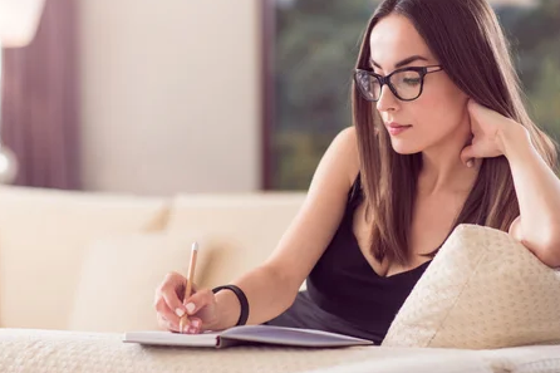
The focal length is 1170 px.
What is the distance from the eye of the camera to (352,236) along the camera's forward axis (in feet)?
7.75

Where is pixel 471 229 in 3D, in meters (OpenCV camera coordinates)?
(0.28, 0.06, 1.71)

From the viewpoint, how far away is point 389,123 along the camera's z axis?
2.19 metres

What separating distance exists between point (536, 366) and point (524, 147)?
638mm

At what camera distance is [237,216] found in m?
3.33

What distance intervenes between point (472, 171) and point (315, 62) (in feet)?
8.75

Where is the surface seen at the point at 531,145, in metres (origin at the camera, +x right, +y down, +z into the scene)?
(0.44, -0.07, 2.06)

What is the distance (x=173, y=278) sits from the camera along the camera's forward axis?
6.41 ft

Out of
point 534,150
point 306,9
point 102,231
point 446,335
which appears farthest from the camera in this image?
point 306,9

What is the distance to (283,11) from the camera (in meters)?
4.94

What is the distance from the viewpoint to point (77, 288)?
3462 mm

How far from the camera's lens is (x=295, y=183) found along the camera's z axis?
499 centimetres

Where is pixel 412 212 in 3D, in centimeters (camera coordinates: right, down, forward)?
(26, 5, 234)

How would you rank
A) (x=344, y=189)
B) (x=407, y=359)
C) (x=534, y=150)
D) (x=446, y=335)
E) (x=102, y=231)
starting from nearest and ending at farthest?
(x=407, y=359) → (x=446, y=335) → (x=534, y=150) → (x=344, y=189) → (x=102, y=231)

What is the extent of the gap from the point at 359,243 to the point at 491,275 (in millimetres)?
704

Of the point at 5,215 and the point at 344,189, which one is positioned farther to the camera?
the point at 5,215

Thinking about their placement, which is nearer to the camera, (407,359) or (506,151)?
(407,359)

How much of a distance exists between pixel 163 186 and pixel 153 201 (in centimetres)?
160

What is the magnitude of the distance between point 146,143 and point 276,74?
26.8 inches

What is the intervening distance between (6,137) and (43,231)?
5.08 feet

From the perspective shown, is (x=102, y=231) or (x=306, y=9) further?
(x=306, y=9)

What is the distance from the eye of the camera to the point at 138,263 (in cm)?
332

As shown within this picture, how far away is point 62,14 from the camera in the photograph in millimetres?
5131
